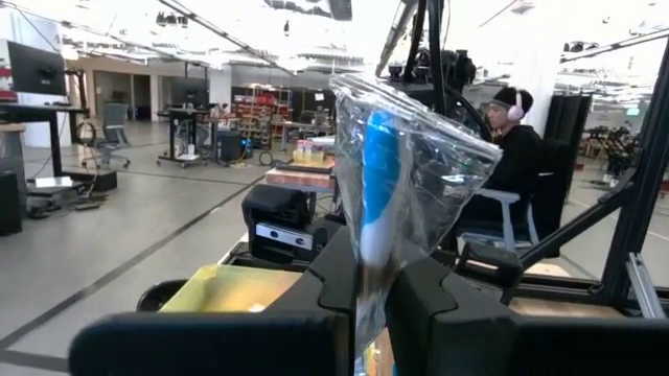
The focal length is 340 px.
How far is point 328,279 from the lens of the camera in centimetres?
7.1

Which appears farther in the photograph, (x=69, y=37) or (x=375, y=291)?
(x=69, y=37)

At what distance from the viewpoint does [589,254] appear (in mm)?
3089

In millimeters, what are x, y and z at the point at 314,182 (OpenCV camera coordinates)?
(-111, -43, 1664)

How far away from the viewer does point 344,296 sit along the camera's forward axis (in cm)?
6.5

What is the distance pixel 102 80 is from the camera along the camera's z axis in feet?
16.64

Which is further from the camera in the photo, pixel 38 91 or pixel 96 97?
pixel 96 97

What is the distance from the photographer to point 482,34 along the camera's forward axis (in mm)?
4905

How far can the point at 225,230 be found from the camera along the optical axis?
3.17m

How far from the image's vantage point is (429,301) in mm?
65

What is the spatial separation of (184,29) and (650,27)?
6465mm

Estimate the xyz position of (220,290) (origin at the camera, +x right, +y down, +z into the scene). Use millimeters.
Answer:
(-185, 158, 535)

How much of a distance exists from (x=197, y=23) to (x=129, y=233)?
3.55 metres

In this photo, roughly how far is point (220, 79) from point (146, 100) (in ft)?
4.18

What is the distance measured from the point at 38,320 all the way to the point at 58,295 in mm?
257

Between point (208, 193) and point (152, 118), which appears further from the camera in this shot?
point (152, 118)

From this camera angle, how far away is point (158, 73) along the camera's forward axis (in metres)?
5.33
